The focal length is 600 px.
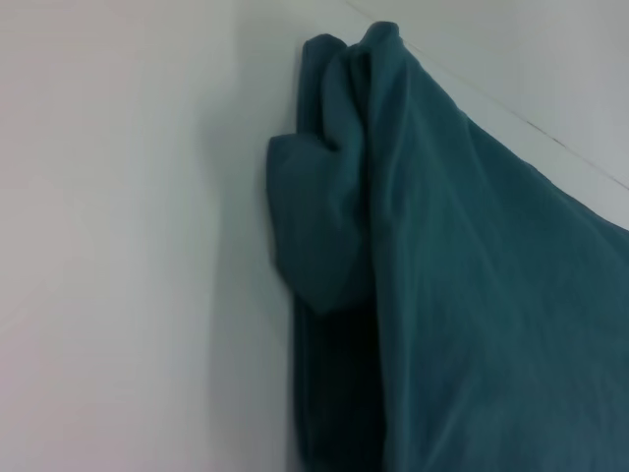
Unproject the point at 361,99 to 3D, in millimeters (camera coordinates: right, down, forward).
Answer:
(22, -58, 248)

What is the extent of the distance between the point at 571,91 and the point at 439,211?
1.087ft

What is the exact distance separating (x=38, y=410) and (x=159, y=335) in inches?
1.61

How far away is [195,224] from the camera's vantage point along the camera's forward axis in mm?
213

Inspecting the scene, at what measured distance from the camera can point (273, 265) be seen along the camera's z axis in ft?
0.749

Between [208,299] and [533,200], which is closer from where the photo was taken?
[208,299]

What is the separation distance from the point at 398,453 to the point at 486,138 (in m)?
0.192

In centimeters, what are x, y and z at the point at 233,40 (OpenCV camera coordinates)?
(-3.3, -8.9, 26.8)

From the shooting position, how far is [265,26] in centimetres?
28.7

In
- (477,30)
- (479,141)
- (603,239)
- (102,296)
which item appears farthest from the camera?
(477,30)

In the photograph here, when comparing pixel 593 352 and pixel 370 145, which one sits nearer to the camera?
pixel 370 145

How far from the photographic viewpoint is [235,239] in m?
0.222

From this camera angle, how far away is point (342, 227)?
0.218 meters

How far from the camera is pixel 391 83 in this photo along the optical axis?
249 millimetres

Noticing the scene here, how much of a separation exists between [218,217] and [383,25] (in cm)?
11.8

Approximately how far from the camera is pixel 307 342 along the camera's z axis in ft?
0.718

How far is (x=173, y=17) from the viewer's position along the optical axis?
0.821 feet

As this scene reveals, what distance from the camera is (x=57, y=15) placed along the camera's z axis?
214 mm

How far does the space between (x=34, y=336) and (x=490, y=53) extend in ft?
1.253

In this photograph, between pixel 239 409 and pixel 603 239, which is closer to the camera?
pixel 239 409

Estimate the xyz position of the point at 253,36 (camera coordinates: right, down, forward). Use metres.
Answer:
(-0.025, -0.094, 0.278)

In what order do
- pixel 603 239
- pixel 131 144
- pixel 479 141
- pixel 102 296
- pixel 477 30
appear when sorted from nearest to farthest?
pixel 102 296 → pixel 131 144 → pixel 479 141 → pixel 603 239 → pixel 477 30

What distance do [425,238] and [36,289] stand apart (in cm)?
14.0
